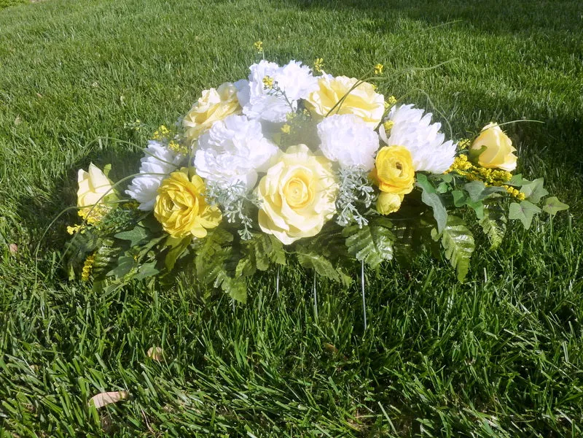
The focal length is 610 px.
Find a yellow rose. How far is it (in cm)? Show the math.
Location: (296, 195)
Edge pixels: (281, 241), (311, 152)
Apparent size = √((311 - 281)² + (241 - 152)²) = 94 px
True size ≈ 12.2 cm
Distance from the camera = focal length × true size / apparent size = 610 × 12.2 / 94 = 79.2 cm
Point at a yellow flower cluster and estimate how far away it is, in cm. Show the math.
Location: (484, 174)
Edge pixels: (453, 162), (524, 195)
Apparent size = √((524 - 453)² + (195 - 162)²) = 78 px
True size ≈ 11.4 cm
Distance from the camera = focal length × true size / apparent size = 610 × 11.4 / 78 = 89.2 cm
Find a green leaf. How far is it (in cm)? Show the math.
Location: (457, 245)
Edge pixels: (450, 215), (463, 282)
Apparent size = √((463 - 450)² + (282 - 215)²) = 68 px
True size ≈ 9.6 cm
Distance from the camera = focal length × true size / apparent size = 610 × 9.6 / 68 = 86.1 cm
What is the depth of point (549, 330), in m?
0.87
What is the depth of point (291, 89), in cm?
91.6
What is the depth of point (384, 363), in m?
0.85
